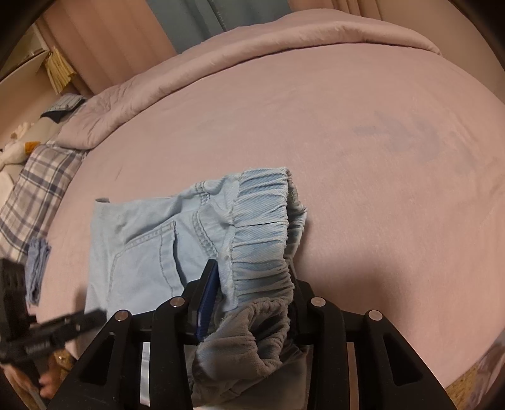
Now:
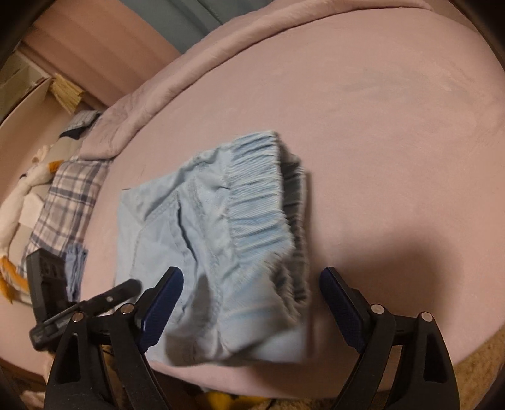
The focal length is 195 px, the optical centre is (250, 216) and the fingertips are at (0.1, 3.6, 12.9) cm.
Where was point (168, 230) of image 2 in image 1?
[155, 259]
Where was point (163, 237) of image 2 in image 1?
[143, 265]
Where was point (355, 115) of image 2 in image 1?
[364, 164]
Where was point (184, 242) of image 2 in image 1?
[178, 277]
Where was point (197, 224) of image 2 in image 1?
[199, 261]
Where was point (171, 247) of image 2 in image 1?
[155, 279]
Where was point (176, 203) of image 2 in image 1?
[172, 234]
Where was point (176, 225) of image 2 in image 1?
[170, 257]
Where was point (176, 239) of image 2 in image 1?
[167, 271]
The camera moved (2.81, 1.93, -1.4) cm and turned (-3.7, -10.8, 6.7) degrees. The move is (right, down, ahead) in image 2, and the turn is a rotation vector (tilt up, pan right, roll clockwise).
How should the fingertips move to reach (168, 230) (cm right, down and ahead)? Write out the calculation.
In image 1: (155, 259)
Lens distortion: too large to triangulate
Estimated depth: about 16.4 cm
Right of the camera: about -7.4 cm
Down from the camera: about 1.2 cm
Offset = (right, down, depth) - fingertips = (-7.4, 1.2, 16.4) - (0.1, 3.6, 12.9) = (-7.5, -2.4, 3.5) cm
Between the fingers? no
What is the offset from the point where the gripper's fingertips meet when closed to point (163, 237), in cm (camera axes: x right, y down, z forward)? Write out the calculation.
In image 1: (143, 265)
Lens distortion: too large to triangulate
Estimated depth: about 16.8 cm
Right of the camera: about -8.1 cm
Down from the camera: about 1.9 cm
Offset = (right, down, depth) - fingertips = (-8.1, 1.9, 16.8) - (0.1, 3.6, 12.9) = (-8.2, -1.7, 3.9) cm
Between the fingers? no
